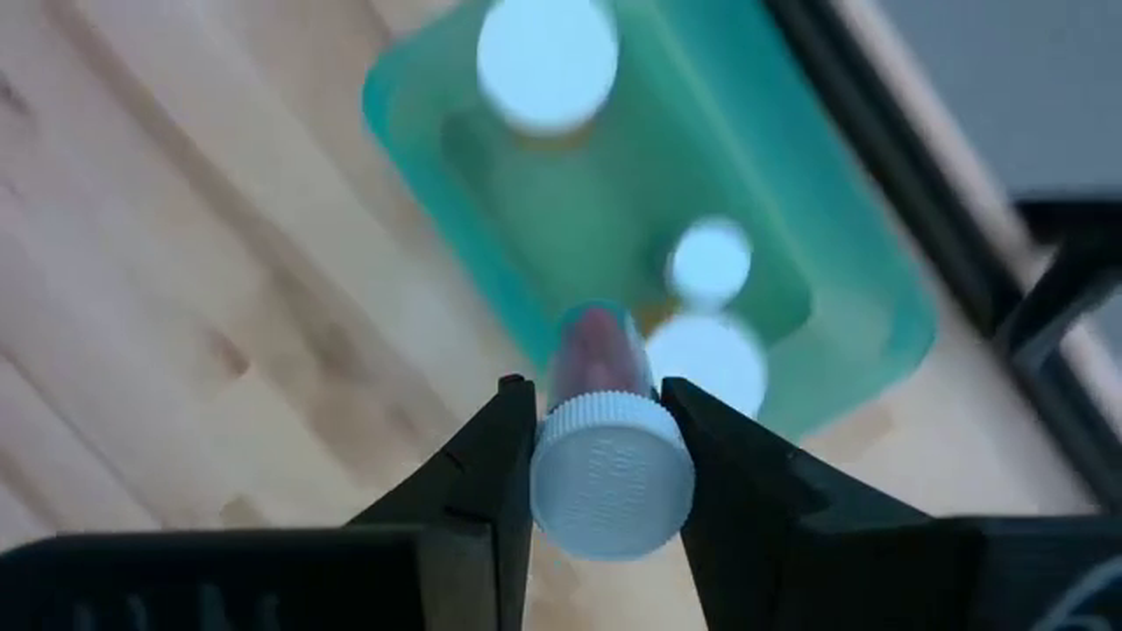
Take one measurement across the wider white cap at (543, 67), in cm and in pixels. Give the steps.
Actual span ≈ 4.4 cm
Edge pixels: (477, 67), (616, 67)
Apparent span = 616 - 477 = 139 px
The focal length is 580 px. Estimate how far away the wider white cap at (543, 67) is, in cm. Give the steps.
Distance = focal length * actual span / apparent span = 580 * 4.4 / 139 = 18.4 cm
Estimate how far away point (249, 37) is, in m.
0.243
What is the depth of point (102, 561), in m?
0.035
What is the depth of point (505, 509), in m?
0.068
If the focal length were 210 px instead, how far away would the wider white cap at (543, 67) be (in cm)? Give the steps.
Distance = focal length * actual span / apparent span = 210 * 4.4 / 139 = 6.6 cm
